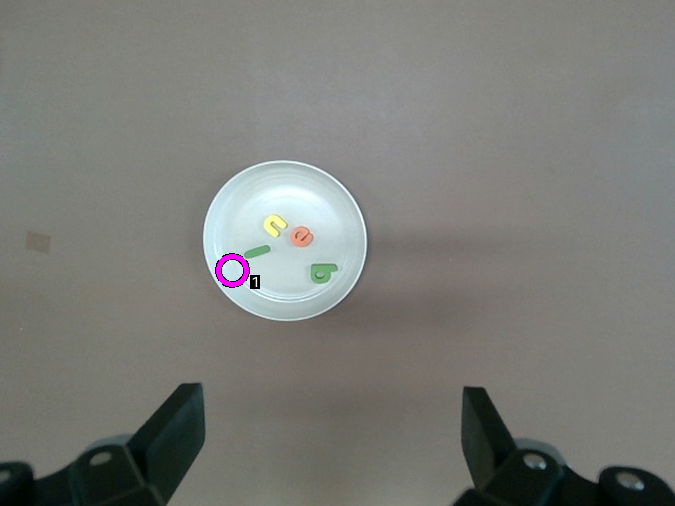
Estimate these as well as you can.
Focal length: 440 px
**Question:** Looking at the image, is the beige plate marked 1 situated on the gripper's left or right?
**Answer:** Left

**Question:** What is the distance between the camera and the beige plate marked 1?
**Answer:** 55.3 cm

